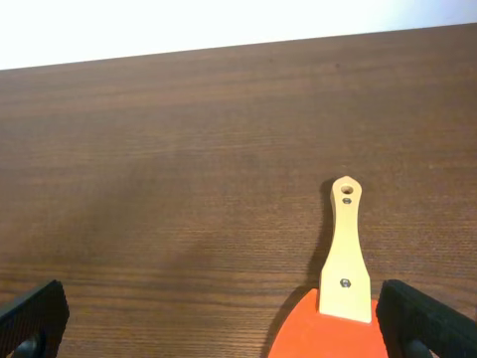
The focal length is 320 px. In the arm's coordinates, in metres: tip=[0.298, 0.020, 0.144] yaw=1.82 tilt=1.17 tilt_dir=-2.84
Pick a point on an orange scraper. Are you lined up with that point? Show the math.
Orange scraper: pixel (330, 328)
Spot straight below the gripper: below the image
Offset right in the image ≈ 0.060 m
Offset up in the image ≈ 0.034 m
Image right, in the arm's axes = (cos(yaw), sin(yaw)) = (cos(1.82), sin(1.82)) = (-0.247, 0.969)
Image up, in the arm's axes = (-sin(yaw), cos(yaw)) = (-0.969, -0.247)
Move = offset right × image right + offset up × image up = 0.060 × (-0.247, 0.969) + 0.034 × (-0.969, -0.247) = (-0.048, 0.050) m
New position = tip + move = (0.298, 0.020) + (-0.048, 0.050) = (0.250, 0.070) m
Length of the move = √((-0.048)² + 0.050²) = 0.069 m
Lined up (within 0.02 m)? 0.069 ≥ 0.02, so no
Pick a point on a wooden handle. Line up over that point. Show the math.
Wooden handle: pixel (345, 281)
Spot straight below the gripper: below the image
Offset right in the image ≈ 0.077 m
Offset up in the image ≈ 0.064 m
Image right, in the arm's axes = (cos(yaw), sin(yaw)) = (cos(1.82), sin(1.82)) = (-0.247, 0.969)
Image up, in the arm's axes = (-sin(yaw), cos(yaw)) = (-0.969, -0.247)
Move = offset right × image right + offset up × image up = 0.077 × (-0.247, 0.969) + 0.064 × (-0.969, -0.247) = (-0.081, 0.059) m
New position = tip + move = (0.298, 0.020) + (-0.081, 0.059) = (0.217, 0.079) m
Length of the move = √((-0.081)² + 0.059²) = 0.100 m
Lined up before moving (within 0.02 m)? 0.100 ≥ 0.02, so no
